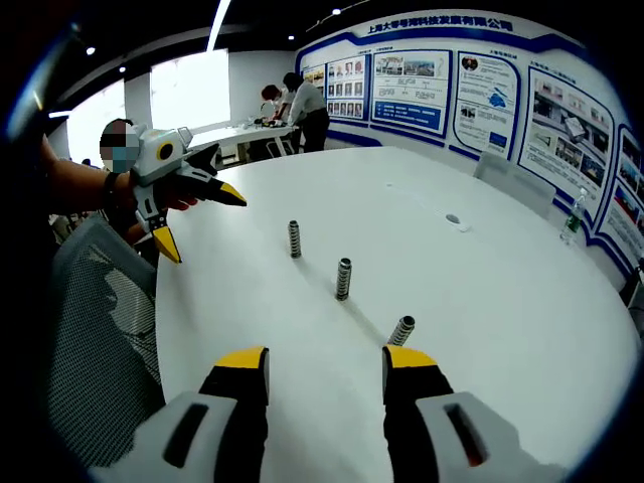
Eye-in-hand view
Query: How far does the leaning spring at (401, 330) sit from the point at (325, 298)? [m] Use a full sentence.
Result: The leaning spring at (401, 330) lies at a distance from the point at (325, 298) of about 0.113 meters.
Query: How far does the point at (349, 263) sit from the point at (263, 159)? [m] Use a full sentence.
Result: The point at (349, 263) lies at a distance from the point at (263, 159) of about 2.553 meters.
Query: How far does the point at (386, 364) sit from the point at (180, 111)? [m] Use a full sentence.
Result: The point at (386, 364) lies at a distance from the point at (180, 111) of about 4.692 meters.
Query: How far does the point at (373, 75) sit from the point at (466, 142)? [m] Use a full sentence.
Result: The point at (373, 75) lies at a distance from the point at (466, 142) of about 1.537 meters.
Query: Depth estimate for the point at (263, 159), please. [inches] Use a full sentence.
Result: The camera is separated from the point at (263, 159) by 93.7 inches.
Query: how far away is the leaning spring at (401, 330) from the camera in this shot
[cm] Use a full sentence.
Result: The distance from the camera to the leaning spring at (401, 330) is 16.8 centimeters.
